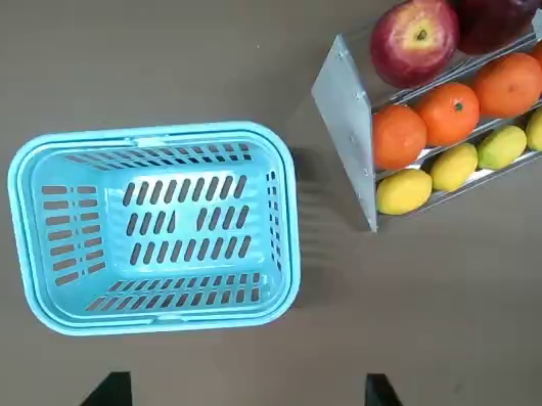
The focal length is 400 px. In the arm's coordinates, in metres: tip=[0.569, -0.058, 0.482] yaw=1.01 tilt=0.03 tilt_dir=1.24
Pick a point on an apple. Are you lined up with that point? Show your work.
Apple: pixel (414, 40)
Where the gripper would land: (264, 246)
Offset right in the picture ≈ 0.140 m
Offset up in the picture ≈ 0.212 m
Picture right, in the arm's axes = (cos(yaw), sin(yaw)) = (cos(1.01), sin(1.01)) = (0.532, 0.847)
Picture up, in the arm's axes = (-sin(yaw), cos(yaw)) = (-0.847, 0.532)
Move = offset right × picture right + offset up × picture up = 0.140 × (0.532, 0.847) + 0.212 × (-0.847, 0.532) = (-0.105, 0.231) m
New position = tip + move = (0.569, -0.058) + (-0.105, 0.231) = (0.464, 0.173) m
Length of the move = √((-0.105)² + 0.231²) = 0.254 m
Lined up (within 0.02 m)? 0.254 ≥ 0.02, so no
